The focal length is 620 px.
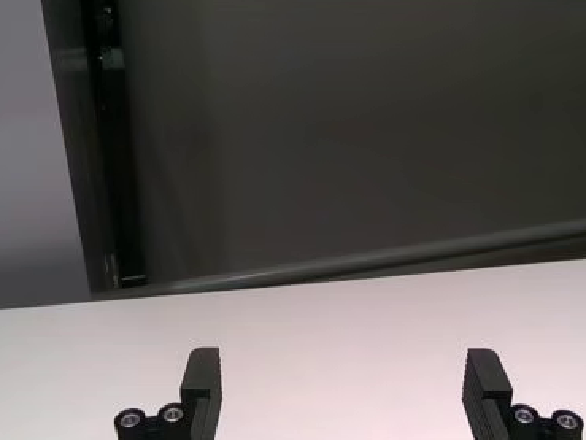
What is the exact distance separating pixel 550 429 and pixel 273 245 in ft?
2.657

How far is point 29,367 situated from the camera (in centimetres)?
38.1

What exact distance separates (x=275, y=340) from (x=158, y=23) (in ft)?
1.823

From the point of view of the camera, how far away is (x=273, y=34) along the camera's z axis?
83.3cm

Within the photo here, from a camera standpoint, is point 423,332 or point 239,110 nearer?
point 423,332

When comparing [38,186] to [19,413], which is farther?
[38,186]

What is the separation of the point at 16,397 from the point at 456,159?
766mm

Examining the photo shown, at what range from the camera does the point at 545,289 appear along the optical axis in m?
0.442

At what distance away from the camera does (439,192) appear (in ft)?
3.229

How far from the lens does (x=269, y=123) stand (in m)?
0.876

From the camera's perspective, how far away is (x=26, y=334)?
41.6 centimetres

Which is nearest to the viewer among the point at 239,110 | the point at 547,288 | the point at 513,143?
the point at 547,288

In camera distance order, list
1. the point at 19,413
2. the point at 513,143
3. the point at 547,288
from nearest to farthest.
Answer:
the point at 19,413 → the point at 547,288 → the point at 513,143

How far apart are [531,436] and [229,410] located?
8.73 inches

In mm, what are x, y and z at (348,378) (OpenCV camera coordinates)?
(32, 90, 358)

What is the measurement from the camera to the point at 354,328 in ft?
1.338

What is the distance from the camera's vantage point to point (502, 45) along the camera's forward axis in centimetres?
92.0

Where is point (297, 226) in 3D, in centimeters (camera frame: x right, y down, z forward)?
(0.8, 0.9, 94.4)

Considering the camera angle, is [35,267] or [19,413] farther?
[35,267]

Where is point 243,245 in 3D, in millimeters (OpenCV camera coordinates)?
(-73, 37, 937)

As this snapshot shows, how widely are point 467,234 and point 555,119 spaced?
23.3cm

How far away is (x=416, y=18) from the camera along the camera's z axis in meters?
0.871

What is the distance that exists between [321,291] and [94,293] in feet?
0.689
